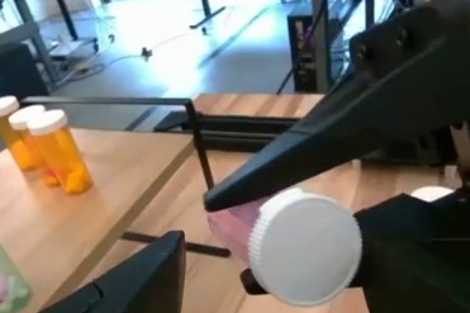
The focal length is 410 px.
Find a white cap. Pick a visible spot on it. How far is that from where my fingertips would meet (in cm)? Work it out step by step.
Where the fingertips would meet: at (270, 247), depth ≈ 11.0 cm
White cap: at (304, 249), depth ≈ 9.2 cm
Forward = object depth - fingertip depth = 9.2 - 11.0 = -1.8 cm
Right of the fingertips ≈ 0.6 cm
Down from the fingertips ≈ -0.3 cm
Straight-line distance = sqrt(forward^2 + right^2 + down^2) = sqrt((-1.8)^2 + 0.6^2 + (-0.3)^2) = 1.9 cm
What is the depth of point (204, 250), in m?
0.448
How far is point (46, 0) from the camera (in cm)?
398.7
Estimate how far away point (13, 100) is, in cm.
33.7
